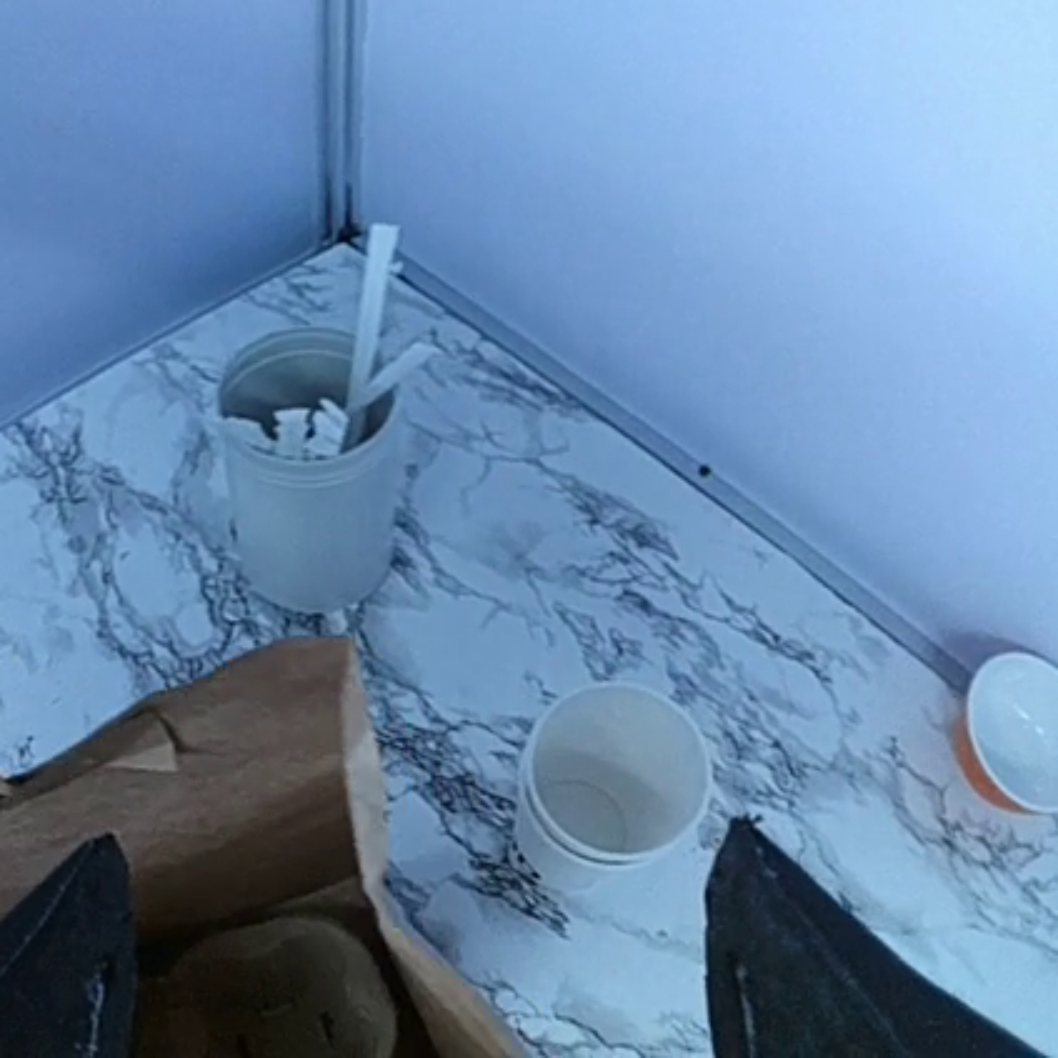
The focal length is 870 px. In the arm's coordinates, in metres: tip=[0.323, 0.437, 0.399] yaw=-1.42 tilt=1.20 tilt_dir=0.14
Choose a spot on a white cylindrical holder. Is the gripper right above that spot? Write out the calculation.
White cylindrical holder: at (313, 521)
Going straight down, the gripper lands at: (386, 1049)
Error right in the image ≈ -0.045 m
Error up in the image ≈ 0.273 m
Image right, in the arm's axes = (cos(yaw), sin(yaw)) = (cos(-1.42), sin(-1.42)) = (0.150, -0.989)
Image up, in the arm's axes = (-sin(yaw), cos(yaw)) = (0.989, 0.150)
Move = error right × image right + error up × image up = -0.045 × (0.150, -0.989) + 0.273 × (0.989, 0.150) = (0.263, 0.085) m
New position = tip + move = (0.323, 0.437) + (0.263, 0.085) = (0.586, 0.522) m
Length of the move = √(0.263² + 0.085²) = 0.276 m
Lined up (within 0.02 m)? 0.276 ≥ 0.02, so no
